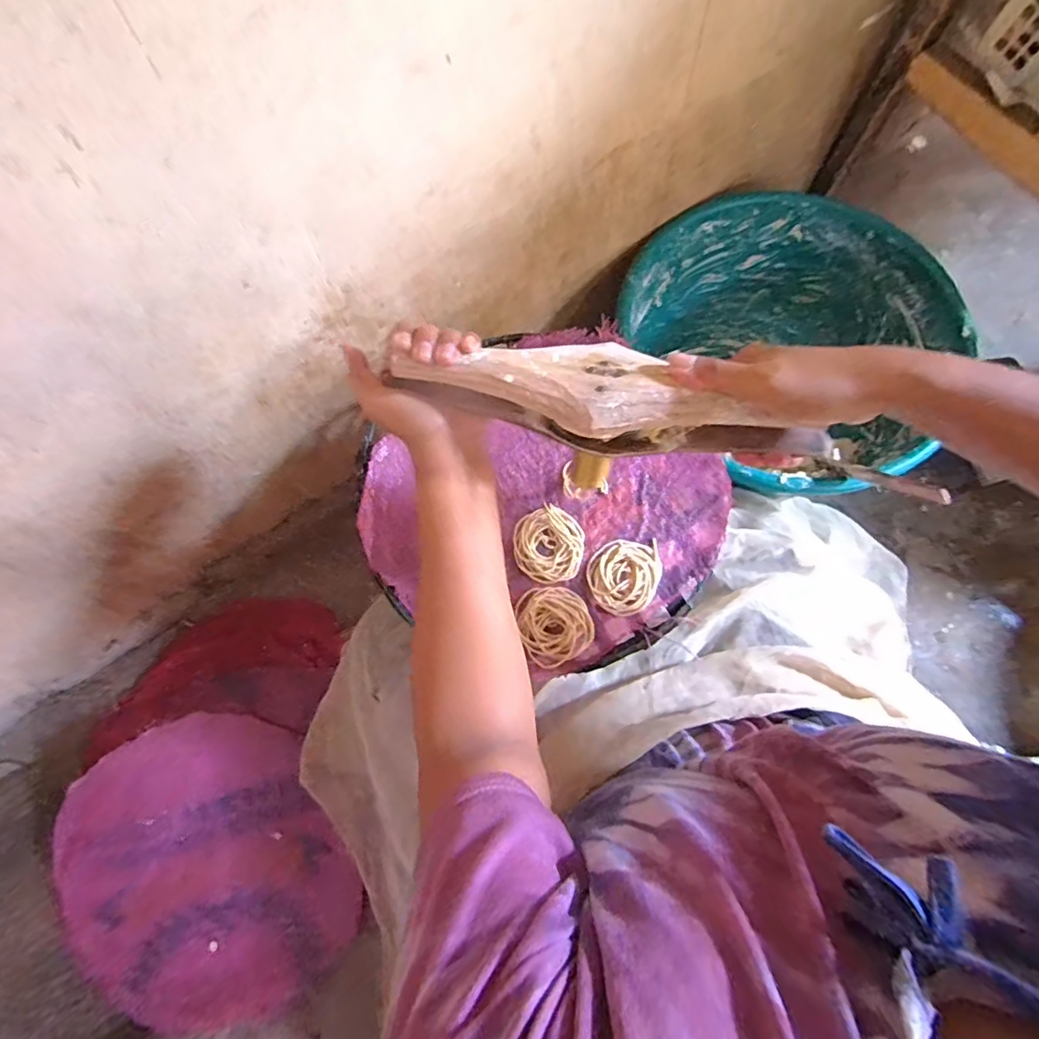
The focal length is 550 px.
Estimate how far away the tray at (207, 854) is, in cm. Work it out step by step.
Opposite edges: (207, 713), (207, 1031)
Actual span ≈ 39.1 cm
Apparent span = 1031 − 713 = 318 px
Depth = focal length × actual span ÷ apparent span = 550 × 39.1 ÷ 318 = 67.6 cm
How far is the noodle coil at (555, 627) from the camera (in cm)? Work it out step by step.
Opposite edges: (555, 586), (555, 669)
Actual span ≈ 7.6 cm
Apparent span = 669 − 586 = 83 px
Depth = focal length × actual span ÷ apparent span = 550 × 7.6 ÷ 83 = 50.4 cm
